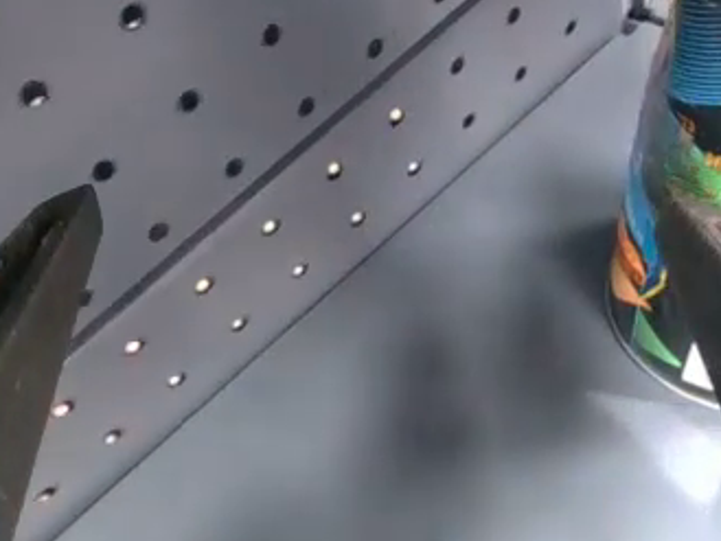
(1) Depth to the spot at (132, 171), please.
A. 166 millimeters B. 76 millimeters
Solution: A
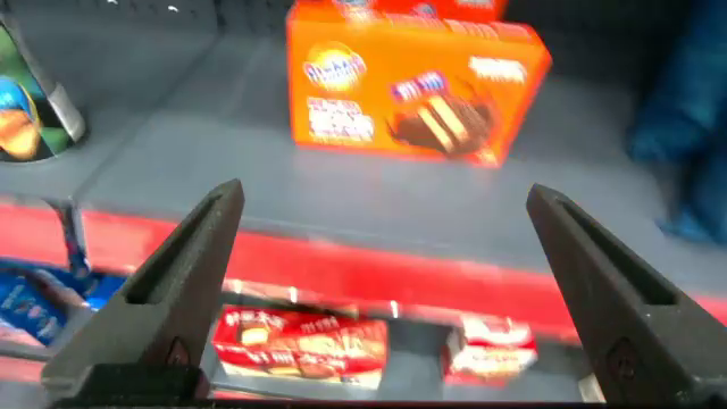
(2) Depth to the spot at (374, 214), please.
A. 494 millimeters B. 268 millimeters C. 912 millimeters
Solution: B
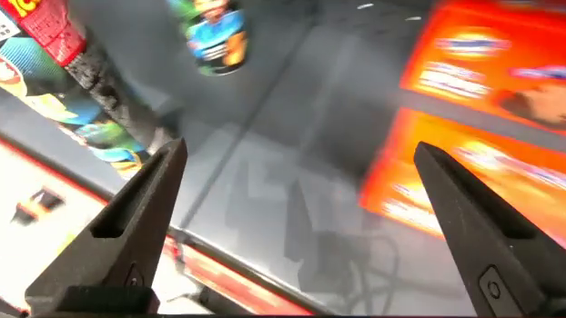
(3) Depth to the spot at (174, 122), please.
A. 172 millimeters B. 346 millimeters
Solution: B
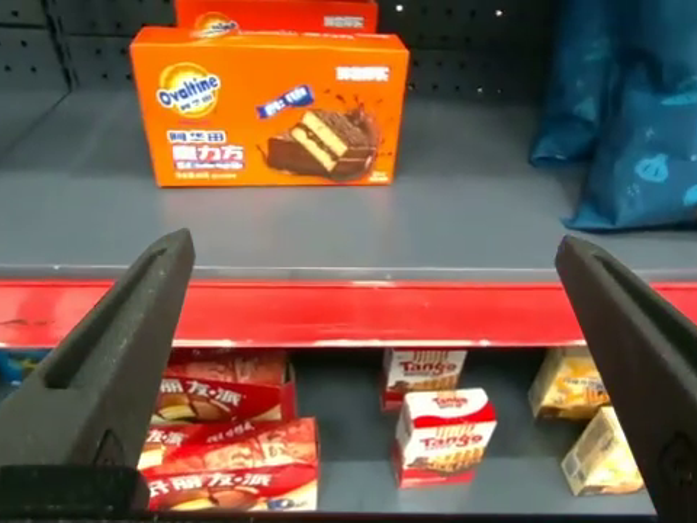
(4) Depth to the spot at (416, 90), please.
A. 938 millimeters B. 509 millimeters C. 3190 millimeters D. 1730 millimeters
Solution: B
